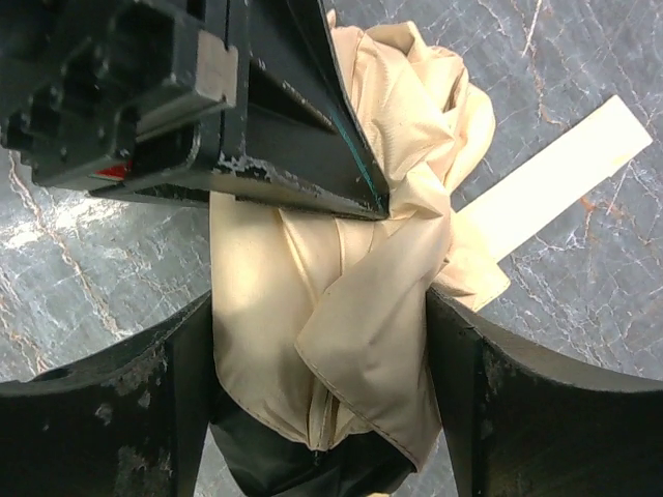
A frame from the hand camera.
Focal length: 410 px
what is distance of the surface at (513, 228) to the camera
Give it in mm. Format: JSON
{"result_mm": 192}
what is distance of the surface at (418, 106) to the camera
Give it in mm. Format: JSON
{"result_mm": 135}
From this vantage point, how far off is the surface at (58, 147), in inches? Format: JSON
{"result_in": 3.2}
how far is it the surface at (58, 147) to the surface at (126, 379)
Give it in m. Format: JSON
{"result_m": 0.048}
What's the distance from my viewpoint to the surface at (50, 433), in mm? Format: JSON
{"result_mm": 55}
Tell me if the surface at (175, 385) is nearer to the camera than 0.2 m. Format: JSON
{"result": true}
